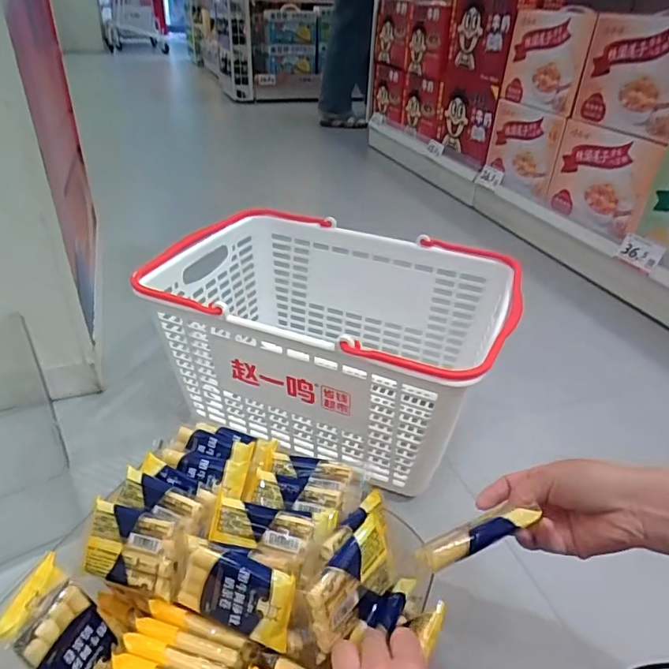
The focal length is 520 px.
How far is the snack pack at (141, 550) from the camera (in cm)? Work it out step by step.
Endpoints: (87, 539), (184, 569)
Real size ≈ 8.5 cm
Apparent size = sqrt((184 - 87)^2 + (569 - 539)^2) = 102 px
Depth = focal length * real size / apparent size = 520 * 8.5 / 102 = 43.3 cm
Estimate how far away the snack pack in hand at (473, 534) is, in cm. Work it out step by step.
Endpoints: (425, 565), (539, 509)
Real size ≈ 9.8 cm
Apparent size = sqrt((539 - 425)^2 + (565 - 509)^2) = 127 px
Depth = focal length * real size / apparent size = 520 * 9.8 / 127 = 40.1 cm
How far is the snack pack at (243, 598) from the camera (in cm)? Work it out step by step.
Endpoints: (186, 565), (290, 617)
Real size ≈ 9.0 cm
Apparent size = sqrt((290 - 186)^2 + (617 - 565)^2) = 116 px
Depth = focal length * real size / apparent size = 520 * 9.0 / 116 = 40.3 cm
